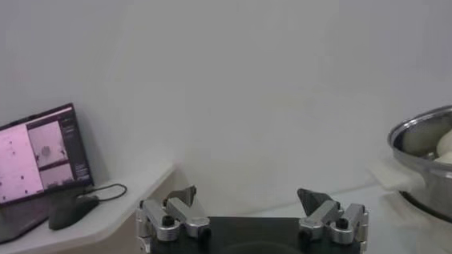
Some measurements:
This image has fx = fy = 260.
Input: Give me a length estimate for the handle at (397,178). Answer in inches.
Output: 2.6 in.
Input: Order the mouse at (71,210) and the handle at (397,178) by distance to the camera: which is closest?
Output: That would be the handle.
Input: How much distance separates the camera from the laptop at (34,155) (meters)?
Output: Looks like 0.790 m.
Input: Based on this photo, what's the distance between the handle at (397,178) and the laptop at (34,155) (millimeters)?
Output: Roughly 940 mm.
